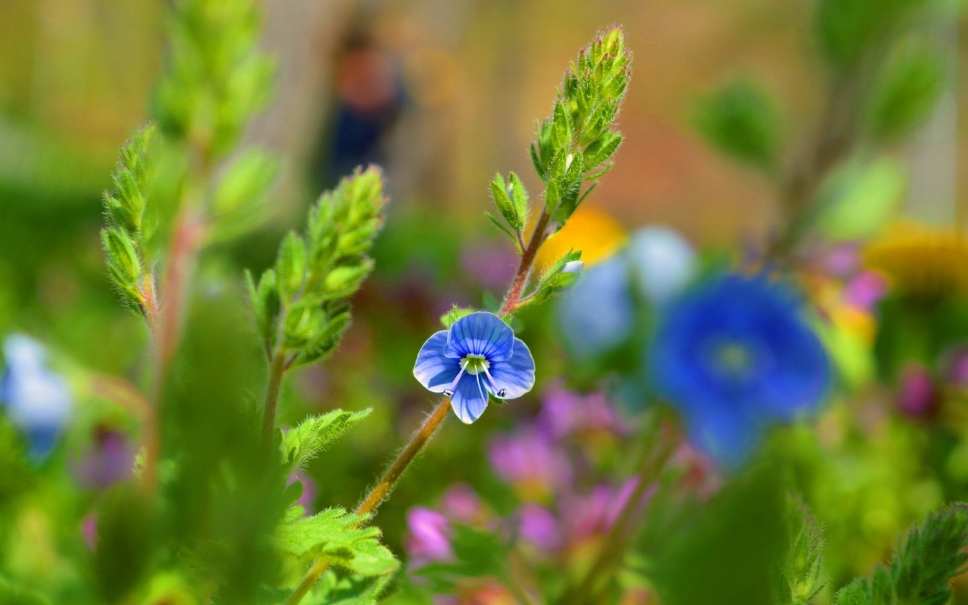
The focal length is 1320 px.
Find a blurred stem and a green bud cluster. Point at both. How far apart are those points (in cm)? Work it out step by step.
Blurred stem: pixel (173, 305), depth ≈ 9.4 cm
Green bud cluster: pixel (582, 123), depth ≈ 10.4 cm
Gap in the image plane ≈ 3.3 cm
Depth gap = 10.4 - 9.4 = 1.0 cm
Distance = √(gap in the image plane² + depth gap²) = √(3.3² + 1.0²) = 3.4 cm
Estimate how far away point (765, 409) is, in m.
0.103
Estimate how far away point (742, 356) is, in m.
0.108
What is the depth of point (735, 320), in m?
0.108
